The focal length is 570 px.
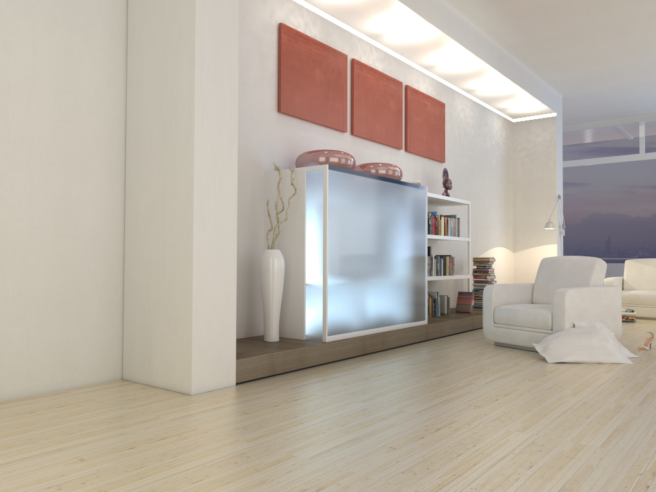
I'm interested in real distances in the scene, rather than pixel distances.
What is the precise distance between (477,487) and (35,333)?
2.65 m

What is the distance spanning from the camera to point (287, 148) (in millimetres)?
5123

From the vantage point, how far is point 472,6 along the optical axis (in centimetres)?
621

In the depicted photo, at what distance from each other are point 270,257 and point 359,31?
117 inches

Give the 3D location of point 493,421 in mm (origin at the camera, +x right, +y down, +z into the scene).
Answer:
(830, 878, 2848)

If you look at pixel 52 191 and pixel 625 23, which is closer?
pixel 52 191

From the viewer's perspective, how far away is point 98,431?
265 cm

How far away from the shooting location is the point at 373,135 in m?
6.18

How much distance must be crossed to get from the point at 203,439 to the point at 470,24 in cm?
577

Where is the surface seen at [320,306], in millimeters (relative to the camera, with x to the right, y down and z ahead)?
(-58, 477, 4474)

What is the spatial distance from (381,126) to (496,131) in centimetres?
355

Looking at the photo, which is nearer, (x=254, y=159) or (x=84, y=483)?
(x=84, y=483)

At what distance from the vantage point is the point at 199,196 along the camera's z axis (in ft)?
11.2

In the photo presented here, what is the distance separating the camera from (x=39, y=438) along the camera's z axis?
2.54 m

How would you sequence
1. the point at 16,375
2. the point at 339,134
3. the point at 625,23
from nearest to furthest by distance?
the point at 16,375 → the point at 339,134 → the point at 625,23

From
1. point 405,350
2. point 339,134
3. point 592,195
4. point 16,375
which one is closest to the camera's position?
point 16,375

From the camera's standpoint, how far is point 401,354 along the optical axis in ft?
16.0

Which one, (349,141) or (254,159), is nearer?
(254,159)

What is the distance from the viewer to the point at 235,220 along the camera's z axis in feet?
12.0

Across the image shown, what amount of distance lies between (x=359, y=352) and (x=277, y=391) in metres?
1.37

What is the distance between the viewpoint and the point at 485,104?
875cm

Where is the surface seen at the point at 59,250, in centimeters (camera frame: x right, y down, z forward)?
(-164, 3, 347)

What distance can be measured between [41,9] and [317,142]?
2.65 meters
